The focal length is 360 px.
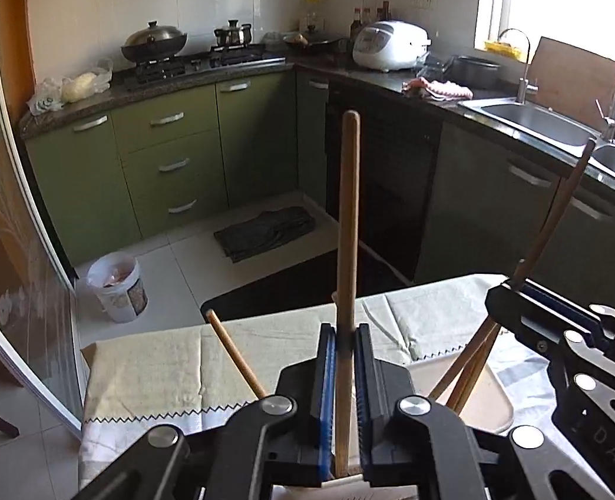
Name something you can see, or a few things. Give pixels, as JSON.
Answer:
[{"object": "white holder", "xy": [487, 403]}]

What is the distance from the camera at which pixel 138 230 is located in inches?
63.97

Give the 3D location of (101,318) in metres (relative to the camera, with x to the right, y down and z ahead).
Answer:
(-0.900, 0.296, 1.375)

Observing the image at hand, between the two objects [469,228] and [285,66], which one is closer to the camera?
[469,228]

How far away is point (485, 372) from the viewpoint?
0.693ft

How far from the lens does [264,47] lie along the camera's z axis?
1.787 m

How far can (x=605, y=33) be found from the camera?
83.1cm

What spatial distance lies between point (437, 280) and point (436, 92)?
66.2 cm

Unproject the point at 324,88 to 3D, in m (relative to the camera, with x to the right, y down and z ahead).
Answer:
(0.063, -0.681, 1.426)

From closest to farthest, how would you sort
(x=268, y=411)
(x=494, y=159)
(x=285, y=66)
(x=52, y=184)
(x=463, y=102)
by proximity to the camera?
(x=268, y=411) < (x=494, y=159) < (x=463, y=102) < (x=52, y=184) < (x=285, y=66)

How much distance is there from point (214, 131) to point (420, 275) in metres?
1.093

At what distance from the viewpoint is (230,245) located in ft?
5.700

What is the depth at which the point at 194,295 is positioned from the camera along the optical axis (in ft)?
4.927

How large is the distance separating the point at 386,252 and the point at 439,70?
0.792 metres

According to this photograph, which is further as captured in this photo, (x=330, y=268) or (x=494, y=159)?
(x=330, y=268)

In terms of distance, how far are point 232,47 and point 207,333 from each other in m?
1.646

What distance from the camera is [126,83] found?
141.1 centimetres

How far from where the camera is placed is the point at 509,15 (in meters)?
1.165
